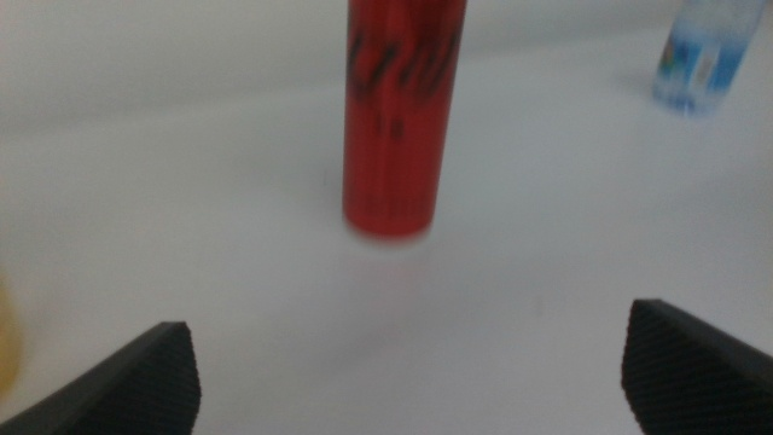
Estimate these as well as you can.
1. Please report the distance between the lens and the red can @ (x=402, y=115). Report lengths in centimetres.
approx. 26.3 cm
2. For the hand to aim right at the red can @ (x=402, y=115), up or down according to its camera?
up
